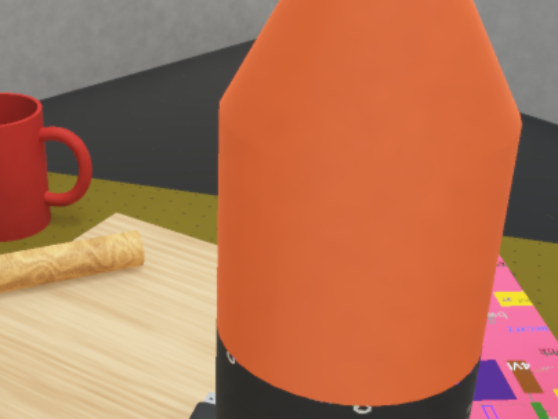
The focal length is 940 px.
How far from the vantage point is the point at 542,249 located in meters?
0.70

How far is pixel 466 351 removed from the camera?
0.973ft

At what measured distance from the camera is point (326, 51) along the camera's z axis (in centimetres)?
25.5

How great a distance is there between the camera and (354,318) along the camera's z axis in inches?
10.75

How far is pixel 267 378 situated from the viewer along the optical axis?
0.965 feet

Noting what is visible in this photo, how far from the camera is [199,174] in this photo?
284.1cm

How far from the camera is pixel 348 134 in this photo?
0.25m

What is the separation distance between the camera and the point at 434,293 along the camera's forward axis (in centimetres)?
27.4

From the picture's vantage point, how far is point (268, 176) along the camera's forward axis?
0.866 feet
